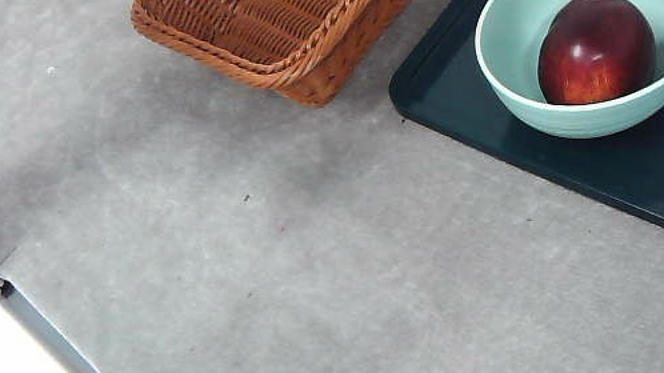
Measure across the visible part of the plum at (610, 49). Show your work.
True size ≈ 5.7 cm
Edge pixels: (542, 49), (652, 49)
Size in the image = 652 − 542 = 110 px
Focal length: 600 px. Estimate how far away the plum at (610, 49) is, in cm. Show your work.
Distance = focal length × true size / size in the image = 600 × 5.7 / 110 = 31.1 cm
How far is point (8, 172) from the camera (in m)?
0.522
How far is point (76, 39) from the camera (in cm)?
58.0
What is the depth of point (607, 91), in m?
0.318
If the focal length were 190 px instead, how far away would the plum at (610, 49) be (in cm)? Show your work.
Distance = focal length × true size / size in the image = 190 × 5.7 / 110 = 9.8 cm
